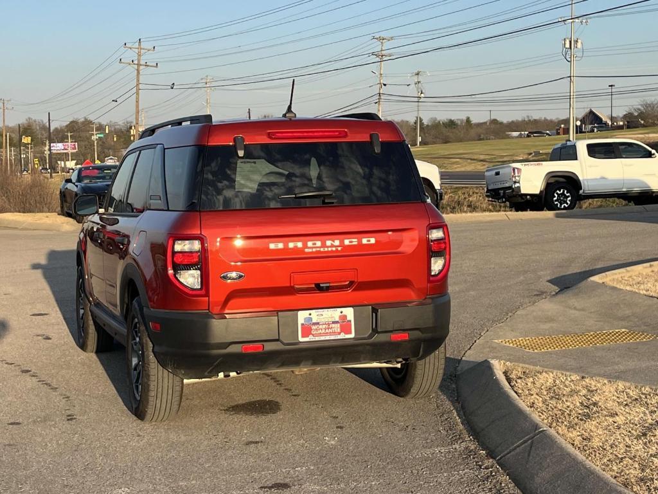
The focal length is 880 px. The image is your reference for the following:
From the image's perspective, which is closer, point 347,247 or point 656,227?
point 347,247

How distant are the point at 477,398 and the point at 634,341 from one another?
2.40 meters

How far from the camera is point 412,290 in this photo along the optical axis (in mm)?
5660

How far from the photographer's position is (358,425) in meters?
5.87

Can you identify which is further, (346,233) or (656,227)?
(656,227)

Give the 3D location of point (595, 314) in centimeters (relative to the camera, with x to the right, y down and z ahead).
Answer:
(280, 71, 929)

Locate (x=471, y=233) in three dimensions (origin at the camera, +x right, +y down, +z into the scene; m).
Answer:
(2.98, -0.27, 18.39)

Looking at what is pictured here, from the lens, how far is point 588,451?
15.4 feet

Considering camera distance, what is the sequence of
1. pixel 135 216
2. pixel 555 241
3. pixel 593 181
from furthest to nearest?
pixel 593 181
pixel 555 241
pixel 135 216

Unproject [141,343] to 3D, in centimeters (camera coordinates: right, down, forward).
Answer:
(-123, 63, 579)

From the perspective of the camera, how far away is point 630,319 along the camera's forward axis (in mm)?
8922

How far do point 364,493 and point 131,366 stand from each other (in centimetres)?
227

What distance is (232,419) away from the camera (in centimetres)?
605

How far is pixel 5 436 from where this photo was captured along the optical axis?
5715 millimetres

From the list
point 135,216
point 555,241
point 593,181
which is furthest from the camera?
point 593,181

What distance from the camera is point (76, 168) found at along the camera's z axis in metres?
27.8

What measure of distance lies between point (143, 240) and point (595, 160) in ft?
67.2

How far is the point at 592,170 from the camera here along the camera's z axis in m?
24.2

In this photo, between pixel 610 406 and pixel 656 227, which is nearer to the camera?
pixel 610 406

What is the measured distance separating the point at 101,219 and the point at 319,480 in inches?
139

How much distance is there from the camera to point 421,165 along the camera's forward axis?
23.0 meters

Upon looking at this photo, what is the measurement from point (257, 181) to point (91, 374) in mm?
2849

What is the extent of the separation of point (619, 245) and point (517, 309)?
623 centimetres
